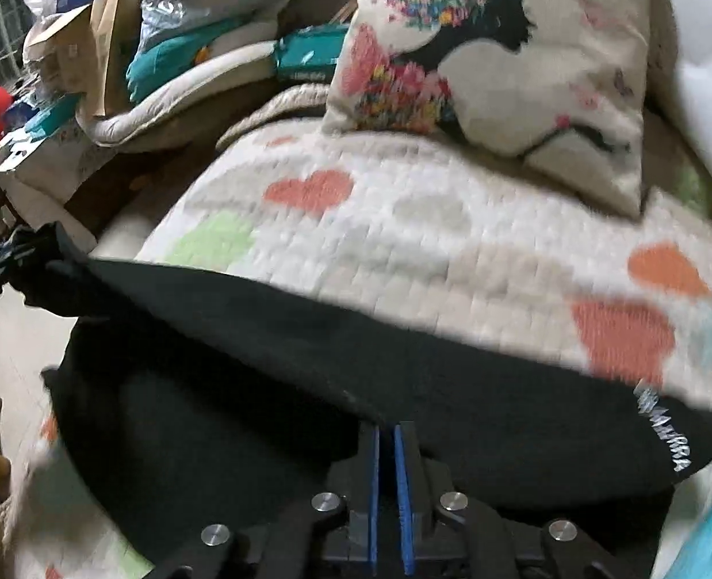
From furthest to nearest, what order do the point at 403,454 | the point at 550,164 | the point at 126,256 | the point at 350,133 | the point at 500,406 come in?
the point at 126,256
the point at 350,133
the point at 550,164
the point at 500,406
the point at 403,454

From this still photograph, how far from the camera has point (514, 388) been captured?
14.2cm

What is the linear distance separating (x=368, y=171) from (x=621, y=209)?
0.262 m

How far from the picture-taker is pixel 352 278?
0.283 meters

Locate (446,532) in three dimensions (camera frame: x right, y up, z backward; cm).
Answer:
(1.9, -5.1, -6.1)

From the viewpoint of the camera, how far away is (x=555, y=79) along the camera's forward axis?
24.4cm

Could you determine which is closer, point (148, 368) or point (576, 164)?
point (148, 368)

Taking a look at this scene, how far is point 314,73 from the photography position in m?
0.450

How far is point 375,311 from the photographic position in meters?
0.262

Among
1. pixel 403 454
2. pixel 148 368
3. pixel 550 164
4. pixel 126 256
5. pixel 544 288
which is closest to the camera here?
pixel 403 454

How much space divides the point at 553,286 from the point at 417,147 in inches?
8.27

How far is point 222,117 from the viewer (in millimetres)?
510

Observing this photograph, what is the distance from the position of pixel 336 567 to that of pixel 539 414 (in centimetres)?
11.4

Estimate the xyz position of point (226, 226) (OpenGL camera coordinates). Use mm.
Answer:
(-132, 67, -342)

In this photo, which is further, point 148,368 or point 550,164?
point 550,164

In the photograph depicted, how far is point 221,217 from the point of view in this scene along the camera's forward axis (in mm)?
353

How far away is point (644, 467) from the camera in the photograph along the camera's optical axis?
0.316 feet

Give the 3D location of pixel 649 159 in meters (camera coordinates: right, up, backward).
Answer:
(0.343, 0.175, -0.295)

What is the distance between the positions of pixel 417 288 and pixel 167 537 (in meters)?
0.236

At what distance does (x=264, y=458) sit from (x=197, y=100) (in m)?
0.555

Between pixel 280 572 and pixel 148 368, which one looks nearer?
pixel 280 572

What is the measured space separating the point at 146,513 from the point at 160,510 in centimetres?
1.2

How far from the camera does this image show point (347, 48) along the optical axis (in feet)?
1.159
